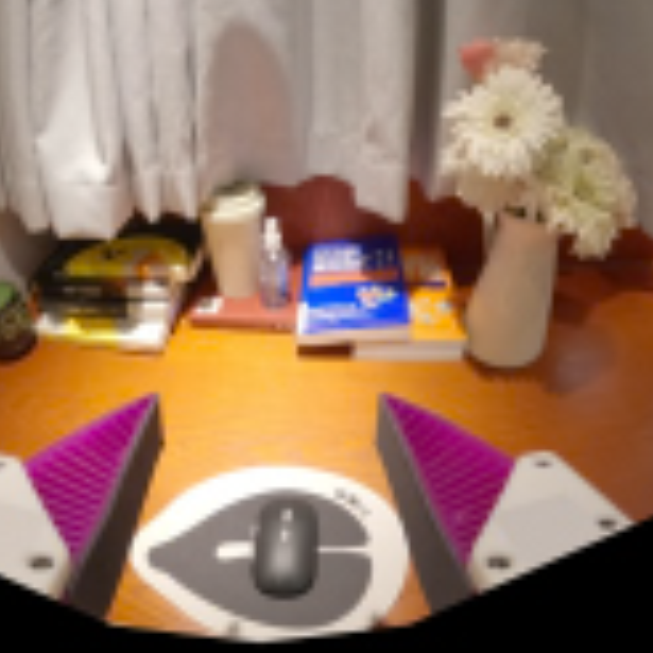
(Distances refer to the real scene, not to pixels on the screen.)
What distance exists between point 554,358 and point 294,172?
0.457 metres

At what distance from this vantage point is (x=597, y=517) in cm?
8.2

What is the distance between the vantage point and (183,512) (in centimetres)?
44.4

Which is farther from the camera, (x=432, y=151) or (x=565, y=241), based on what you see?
(x=565, y=241)

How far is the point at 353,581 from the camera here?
39.4cm

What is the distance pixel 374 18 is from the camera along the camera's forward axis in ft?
1.303

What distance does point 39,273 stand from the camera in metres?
0.636

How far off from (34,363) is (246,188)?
1.332 feet

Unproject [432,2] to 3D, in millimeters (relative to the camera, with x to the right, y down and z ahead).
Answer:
(137, -358, 429)

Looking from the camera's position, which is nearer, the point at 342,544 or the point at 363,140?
the point at 342,544

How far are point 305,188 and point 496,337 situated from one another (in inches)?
14.08

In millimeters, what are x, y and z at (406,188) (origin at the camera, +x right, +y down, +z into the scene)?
(94, -153, 510)

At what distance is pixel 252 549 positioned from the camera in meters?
0.417

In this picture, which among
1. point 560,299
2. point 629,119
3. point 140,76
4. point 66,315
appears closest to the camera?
point 140,76

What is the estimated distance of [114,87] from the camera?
40.7 cm

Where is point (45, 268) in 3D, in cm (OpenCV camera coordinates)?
(-44.5, -7.5, 64.1)

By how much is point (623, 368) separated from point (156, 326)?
2.232 ft

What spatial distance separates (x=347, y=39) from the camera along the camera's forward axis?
504mm

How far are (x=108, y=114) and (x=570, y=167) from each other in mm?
489

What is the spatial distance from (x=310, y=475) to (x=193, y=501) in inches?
4.95

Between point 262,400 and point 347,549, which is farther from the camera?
point 262,400

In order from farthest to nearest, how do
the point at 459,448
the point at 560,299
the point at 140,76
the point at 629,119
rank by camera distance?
the point at 560,299
the point at 629,119
the point at 140,76
the point at 459,448

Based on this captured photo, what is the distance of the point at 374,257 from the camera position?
695 millimetres
